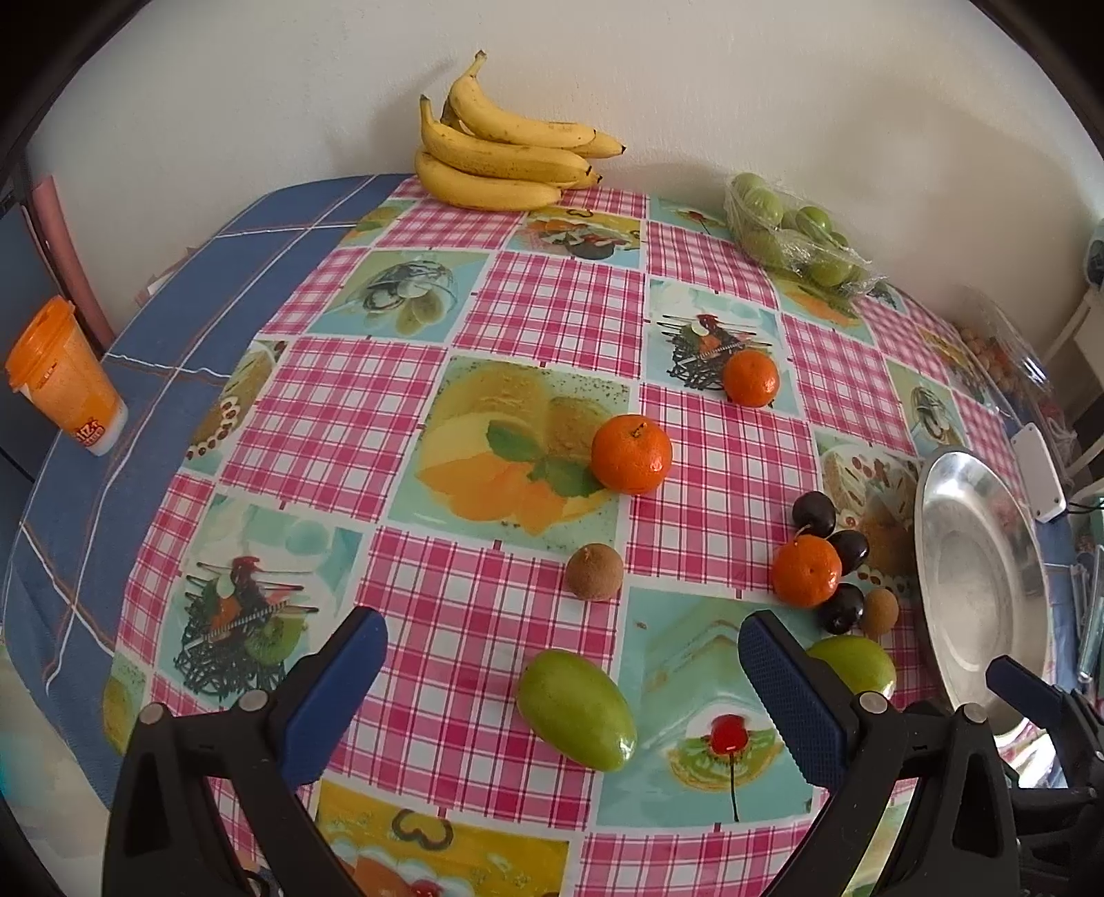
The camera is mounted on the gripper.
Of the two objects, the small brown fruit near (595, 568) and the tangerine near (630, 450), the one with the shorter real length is the small brown fruit.
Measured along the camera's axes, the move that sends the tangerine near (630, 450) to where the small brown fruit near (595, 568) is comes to 0.7 inches to the left, 2.0 inches down and 0.7 inches back.
